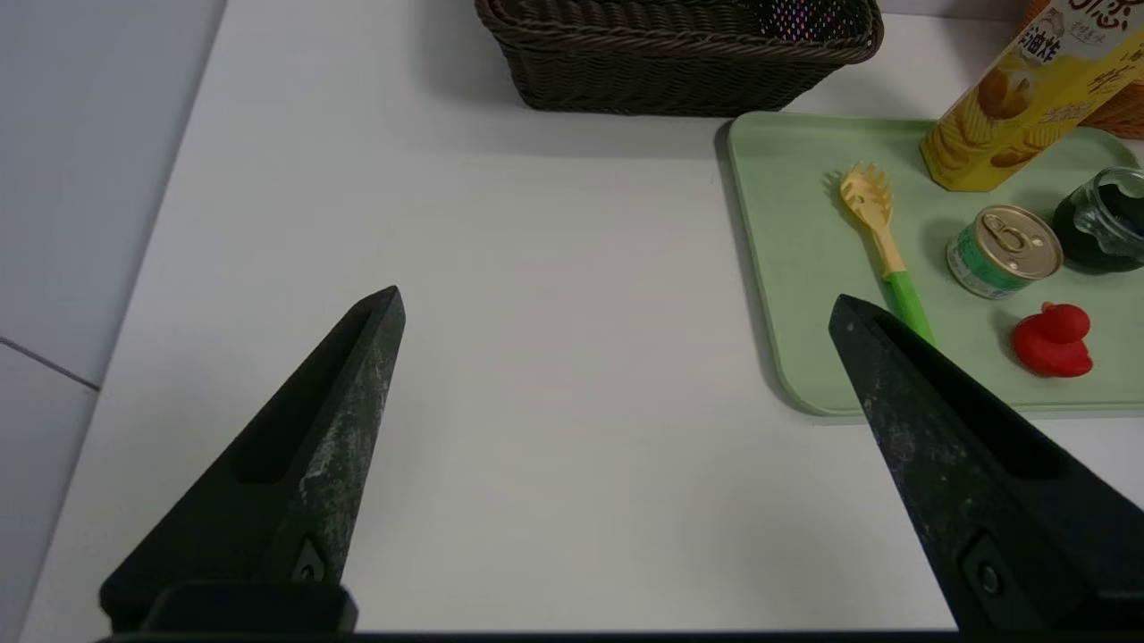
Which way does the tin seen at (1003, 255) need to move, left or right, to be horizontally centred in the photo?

left

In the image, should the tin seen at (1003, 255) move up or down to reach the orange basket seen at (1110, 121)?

up

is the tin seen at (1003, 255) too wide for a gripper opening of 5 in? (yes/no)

no

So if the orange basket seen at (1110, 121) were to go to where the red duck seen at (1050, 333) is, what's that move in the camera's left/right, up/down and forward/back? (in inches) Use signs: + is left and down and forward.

+6.1, +7.4, -4.8

